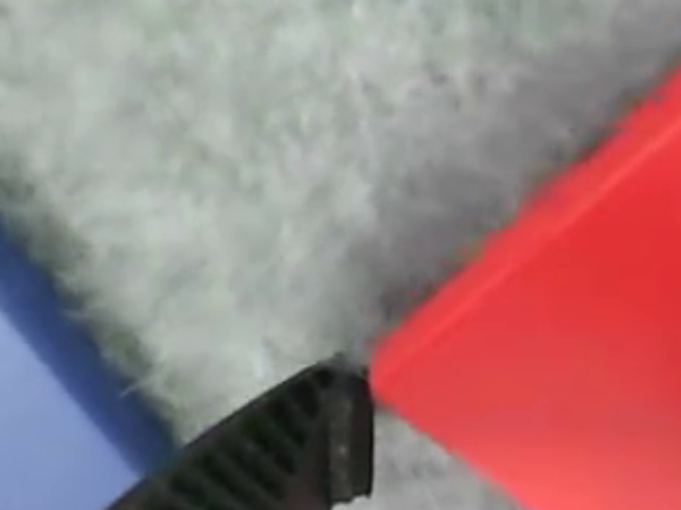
Operator: What depth would a depth sensor at the camera report for point (x=403, y=393)?
(a) 51 mm
(b) 108 mm
Robot: (b)
Operator: How far from point (x=599, y=452) is point (x=580, y=454)?
Robot: 2 mm
Operator: Estimate the true distance between point (x=637, y=293) and point (x=365, y=418).
(a) 18 mm
(b) 4 mm
(c) 35 mm
(d) 9 mm
Robot: (c)
Operator: How distant is point (x=403, y=393) from point (x=582, y=152)?
(a) 21 mm
(b) 34 mm
Robot: (b)
Operator: Can you tell how far point (x=637, y=293) is from the camera?
(a) 97 mm
(b) 60 mm
(c) 23 mm
(d) 37 mm
Robot: (a)
